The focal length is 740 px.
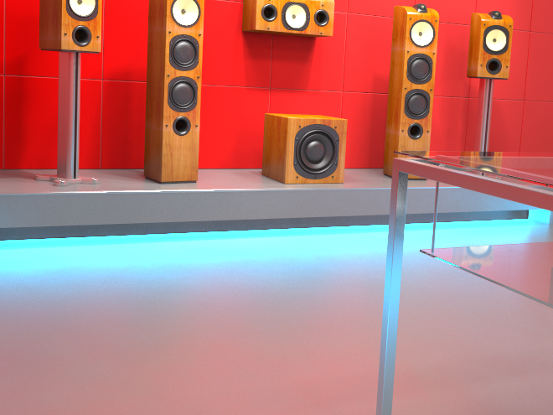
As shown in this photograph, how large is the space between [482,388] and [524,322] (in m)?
0.67

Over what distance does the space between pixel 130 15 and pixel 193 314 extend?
218cm

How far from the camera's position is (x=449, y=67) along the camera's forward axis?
501 cm

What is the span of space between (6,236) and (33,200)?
300 millimetres

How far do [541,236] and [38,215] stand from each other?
2.70m

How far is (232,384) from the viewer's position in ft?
6.70

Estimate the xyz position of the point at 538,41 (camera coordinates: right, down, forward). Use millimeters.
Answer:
(1911, -1209, 5257)

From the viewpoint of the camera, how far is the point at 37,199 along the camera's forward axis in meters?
3.39

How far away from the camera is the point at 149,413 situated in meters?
1.86

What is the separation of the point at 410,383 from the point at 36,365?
1.04 m

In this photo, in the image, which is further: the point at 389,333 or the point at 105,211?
the point at 105,211

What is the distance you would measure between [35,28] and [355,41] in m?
1.92

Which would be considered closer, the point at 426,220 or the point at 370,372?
the point at 370,372

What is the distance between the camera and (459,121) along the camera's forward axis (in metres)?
5.12

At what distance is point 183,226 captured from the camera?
3.88 meters

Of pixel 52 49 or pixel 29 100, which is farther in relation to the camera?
pixel 29 100

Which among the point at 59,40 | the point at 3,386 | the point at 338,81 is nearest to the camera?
the point at 3,386

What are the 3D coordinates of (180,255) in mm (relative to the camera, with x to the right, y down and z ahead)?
(-431, 214, 3413)

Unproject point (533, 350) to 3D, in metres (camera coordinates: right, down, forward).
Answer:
(0.83, 0.46, 2.38)

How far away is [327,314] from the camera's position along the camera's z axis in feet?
8.70

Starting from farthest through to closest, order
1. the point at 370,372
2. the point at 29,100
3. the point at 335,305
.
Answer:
the point at 29,100 > the point at 335,305 > the point at 370,372

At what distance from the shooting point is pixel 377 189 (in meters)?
4.05

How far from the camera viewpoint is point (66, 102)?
12.0 feet
